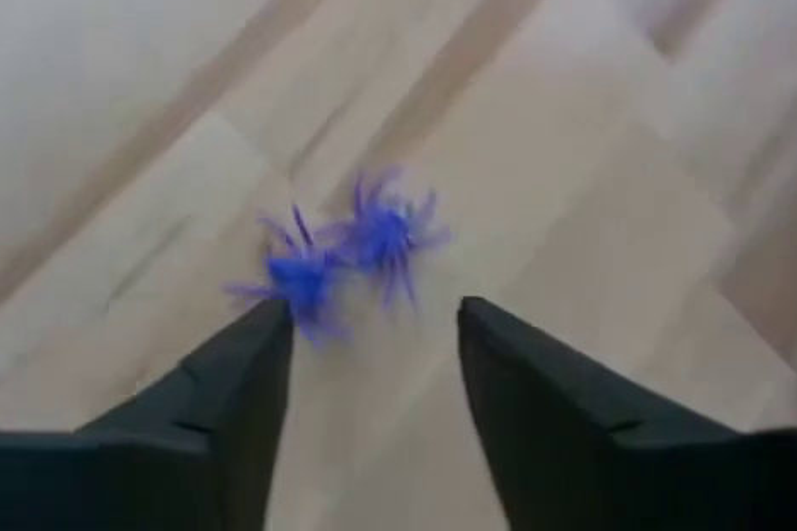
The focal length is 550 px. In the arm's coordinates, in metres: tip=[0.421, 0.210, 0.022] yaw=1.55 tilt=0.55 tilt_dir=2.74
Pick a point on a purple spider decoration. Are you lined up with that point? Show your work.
Purple spider decoration: at (305, 268)
Going straight down, the gripper lands at: (347, 324)
Gap right in the picture ≈ -0.010 m
Gap up in the picture ≈ 0.014 m
Picture right, in the arm's axes = (cos(yaw), sin(yaw)) = (cos(1.55), sin(1.55)) = (0.021, 1.000)
Picture up, in the arm's axes = (-sin(yaw), cos(yaw)) = (-1.000, 0.021)
Move = gap right * picture right + gap up * picture up = -0.010 * (0.021, 1.000) + 0.014 * (-1.000, 0.021) = (-0.014, -0.010) m
Goal = tip + move = (0.421, 0.210) + (-0.014, -0.010) = (0.407, 0.200) m
Distance to move = sqrt((-0.014)^2 + (-0.010)^2) = 0.017 m
Lined up (within 0.02 m)? 0.017 < 0.02, so yes
